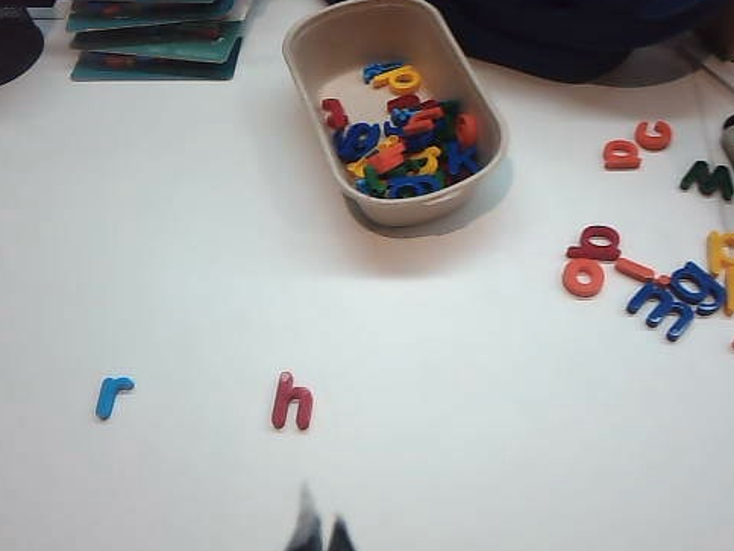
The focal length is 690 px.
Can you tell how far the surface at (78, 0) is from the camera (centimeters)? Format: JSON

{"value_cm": 54.6}

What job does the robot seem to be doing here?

Sorting or arranging plastic letters

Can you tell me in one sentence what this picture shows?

Colourful plastic letters are scattered on a white table, with more of them piled in a beige tub and the tips of a gripper visible at the bottom edge.

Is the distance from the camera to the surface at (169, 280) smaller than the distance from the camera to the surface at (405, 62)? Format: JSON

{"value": true}

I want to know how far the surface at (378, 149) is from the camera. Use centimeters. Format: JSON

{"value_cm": 46.2}

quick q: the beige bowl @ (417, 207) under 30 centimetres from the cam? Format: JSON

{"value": false}

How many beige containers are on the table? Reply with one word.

One

